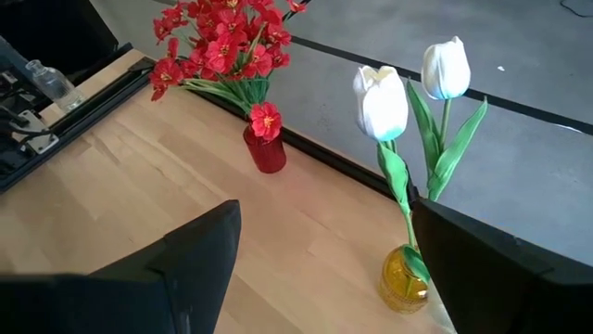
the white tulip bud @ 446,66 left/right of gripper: right
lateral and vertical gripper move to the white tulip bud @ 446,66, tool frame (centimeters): right 11 / up 5
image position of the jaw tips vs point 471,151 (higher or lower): lower
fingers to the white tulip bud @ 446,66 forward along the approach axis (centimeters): 15
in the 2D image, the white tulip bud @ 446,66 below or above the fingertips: above
